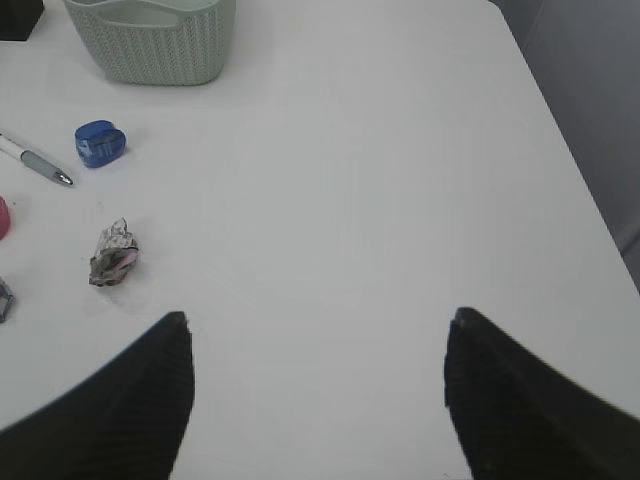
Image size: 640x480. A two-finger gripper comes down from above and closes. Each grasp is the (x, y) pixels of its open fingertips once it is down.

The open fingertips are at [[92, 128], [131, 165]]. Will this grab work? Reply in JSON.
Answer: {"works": true}

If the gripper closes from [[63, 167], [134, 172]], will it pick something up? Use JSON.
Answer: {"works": false, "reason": "slips"}

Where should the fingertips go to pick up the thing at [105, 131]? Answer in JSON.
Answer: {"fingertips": [[72, 157], [134, 144]]}

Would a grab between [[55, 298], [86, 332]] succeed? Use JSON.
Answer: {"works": false, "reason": "misses"}

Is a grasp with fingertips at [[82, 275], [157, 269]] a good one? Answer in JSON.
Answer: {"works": true}

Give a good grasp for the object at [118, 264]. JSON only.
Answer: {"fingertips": [[110, 316], [124, 239]]}

